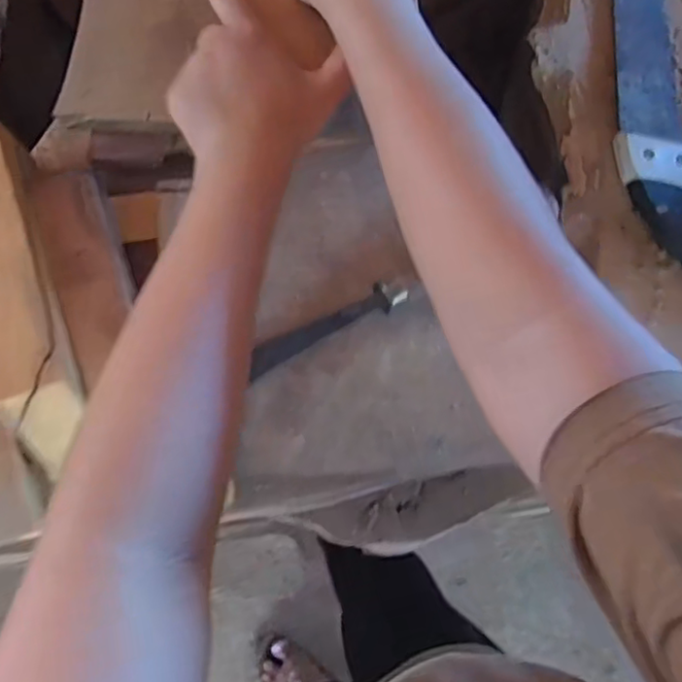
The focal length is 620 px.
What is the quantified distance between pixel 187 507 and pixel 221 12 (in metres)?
0.276

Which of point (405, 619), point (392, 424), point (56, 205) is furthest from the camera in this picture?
point (405, 619)

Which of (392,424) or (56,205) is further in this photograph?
(392,424)

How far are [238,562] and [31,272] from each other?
96.4 cm

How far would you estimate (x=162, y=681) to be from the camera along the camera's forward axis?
0.793ft

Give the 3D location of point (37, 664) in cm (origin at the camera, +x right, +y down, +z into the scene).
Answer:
(-10.6, 10.9, 22.9)

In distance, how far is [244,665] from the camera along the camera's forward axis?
1201 millimetres

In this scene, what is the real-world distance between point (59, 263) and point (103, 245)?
0.031 metres

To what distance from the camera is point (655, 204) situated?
476mm

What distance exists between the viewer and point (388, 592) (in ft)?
2.942

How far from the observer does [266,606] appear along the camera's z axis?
1225mm

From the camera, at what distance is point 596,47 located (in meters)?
0.516

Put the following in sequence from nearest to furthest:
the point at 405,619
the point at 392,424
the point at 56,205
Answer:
the point at 56,205
the point at 392,424
the point at 405,619

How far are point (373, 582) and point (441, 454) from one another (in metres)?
0.499

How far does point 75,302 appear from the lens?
41.1 cm

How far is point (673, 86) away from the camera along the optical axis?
512mm

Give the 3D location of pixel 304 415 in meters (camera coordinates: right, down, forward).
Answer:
(-0.028, 0.049, 0.457)

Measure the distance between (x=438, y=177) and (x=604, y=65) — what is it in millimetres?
326

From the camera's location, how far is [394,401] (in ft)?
1.516

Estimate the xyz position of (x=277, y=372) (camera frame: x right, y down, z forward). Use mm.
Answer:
(-48, 19, 457)

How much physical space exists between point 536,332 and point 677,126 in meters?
0.354
